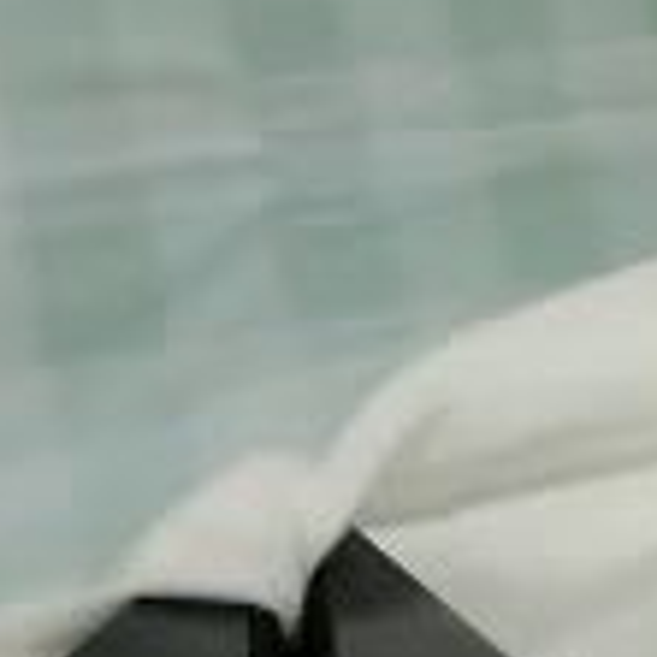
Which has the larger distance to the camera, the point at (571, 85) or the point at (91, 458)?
point at (571, 85)

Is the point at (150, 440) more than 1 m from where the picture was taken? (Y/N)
N

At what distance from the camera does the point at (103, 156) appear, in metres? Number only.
0.423

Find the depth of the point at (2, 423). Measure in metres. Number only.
0.401

